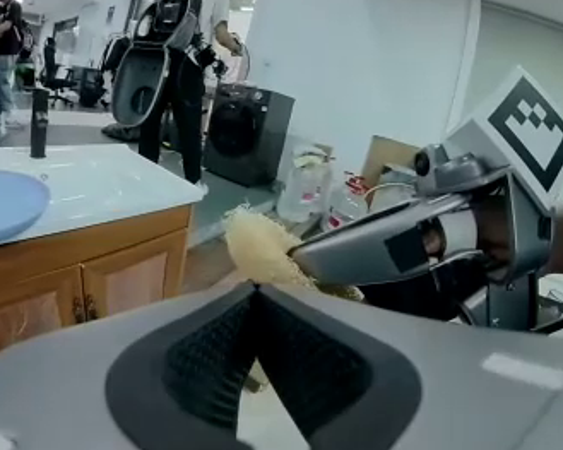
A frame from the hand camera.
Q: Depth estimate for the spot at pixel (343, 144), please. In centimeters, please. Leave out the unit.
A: 236.5
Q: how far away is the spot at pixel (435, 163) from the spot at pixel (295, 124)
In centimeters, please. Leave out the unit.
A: 253.4
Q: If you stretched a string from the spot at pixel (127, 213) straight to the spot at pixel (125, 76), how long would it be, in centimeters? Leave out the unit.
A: 106.3
